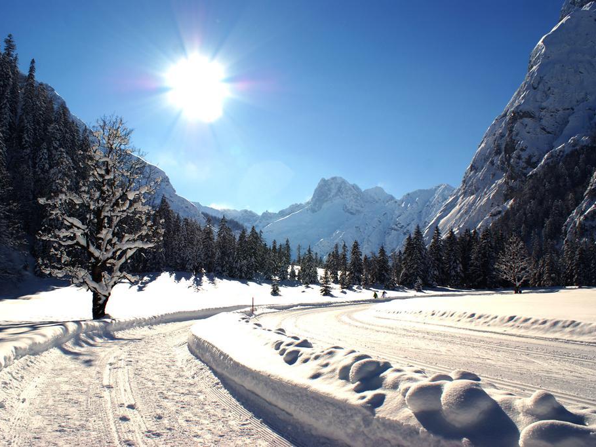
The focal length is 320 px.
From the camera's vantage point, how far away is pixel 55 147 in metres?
52.6

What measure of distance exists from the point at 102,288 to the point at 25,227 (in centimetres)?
4340

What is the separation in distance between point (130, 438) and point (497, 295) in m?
37.0

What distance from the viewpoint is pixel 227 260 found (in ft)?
232

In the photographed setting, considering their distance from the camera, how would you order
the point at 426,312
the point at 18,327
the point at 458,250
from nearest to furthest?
the point at 18,327 → the point at 426,312 → the point at 458,250

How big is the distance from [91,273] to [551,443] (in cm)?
1859

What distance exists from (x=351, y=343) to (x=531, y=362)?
16.3ft

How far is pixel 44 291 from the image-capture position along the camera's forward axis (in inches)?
1418

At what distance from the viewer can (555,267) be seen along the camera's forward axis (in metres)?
71.0

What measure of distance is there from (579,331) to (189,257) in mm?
63358

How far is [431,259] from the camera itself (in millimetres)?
65830

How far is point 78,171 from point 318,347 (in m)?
59.4

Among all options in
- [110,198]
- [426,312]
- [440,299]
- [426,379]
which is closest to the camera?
[426,379]

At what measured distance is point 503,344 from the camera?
35.0 ft

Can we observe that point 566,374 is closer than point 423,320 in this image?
Yes

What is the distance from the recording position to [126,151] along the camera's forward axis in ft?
53.8

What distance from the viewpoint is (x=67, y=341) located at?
979 cm

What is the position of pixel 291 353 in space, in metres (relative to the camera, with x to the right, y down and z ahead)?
(-0.14, 2.63, 6.36)

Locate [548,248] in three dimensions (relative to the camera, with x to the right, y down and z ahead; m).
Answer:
(61.85, 6.25, 79.23)

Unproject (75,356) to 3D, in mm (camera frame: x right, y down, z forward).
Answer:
(-5956, 3573, 8316)

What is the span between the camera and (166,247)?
65.4 meters

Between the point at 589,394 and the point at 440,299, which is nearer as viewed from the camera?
the point at 589,394

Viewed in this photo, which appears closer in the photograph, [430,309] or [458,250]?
[430,309]
